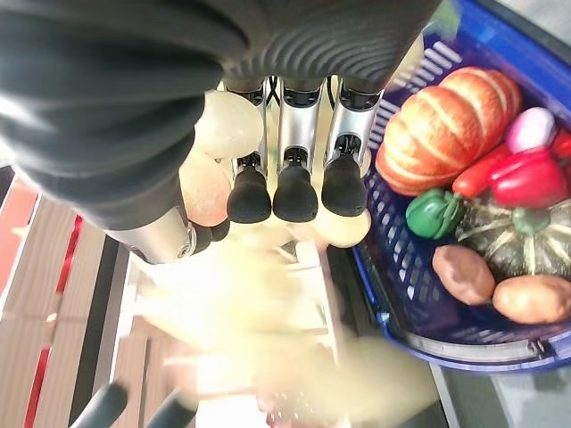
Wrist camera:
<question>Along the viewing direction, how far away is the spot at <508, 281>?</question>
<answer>39.3 centimetres</answer>
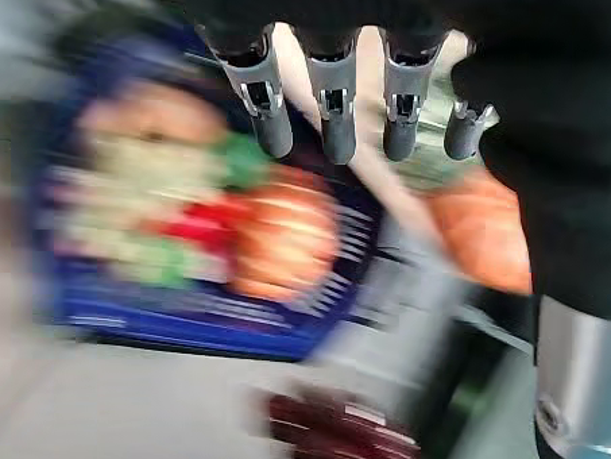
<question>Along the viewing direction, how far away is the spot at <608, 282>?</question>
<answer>6.3 centimetres</answer>
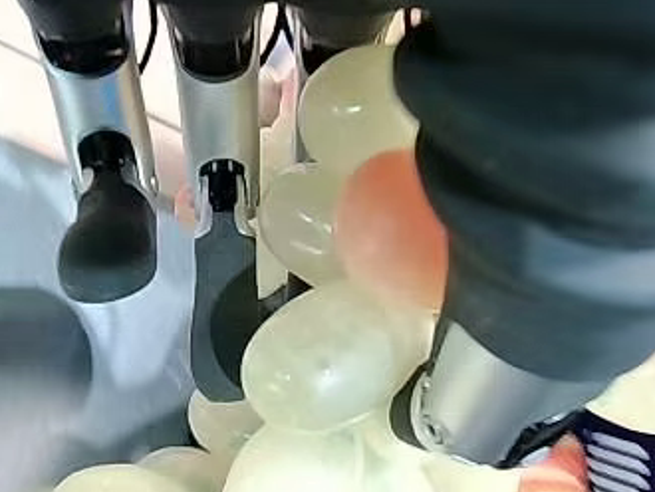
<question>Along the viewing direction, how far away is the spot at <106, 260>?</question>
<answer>12.0 centimetres</answer>
